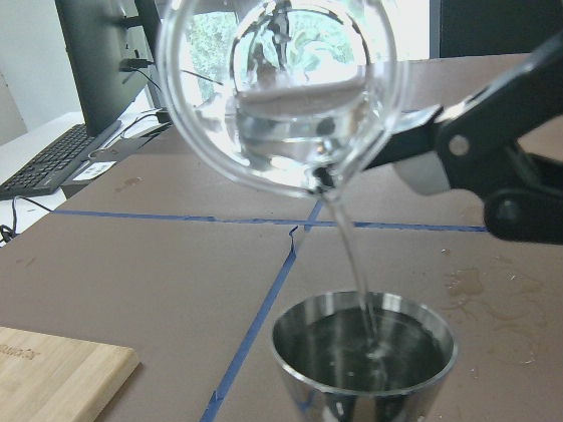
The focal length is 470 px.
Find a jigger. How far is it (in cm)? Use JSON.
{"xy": [319, 346], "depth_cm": 13.7}
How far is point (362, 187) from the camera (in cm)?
63.7
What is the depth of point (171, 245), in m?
0.569
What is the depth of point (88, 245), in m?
0.592
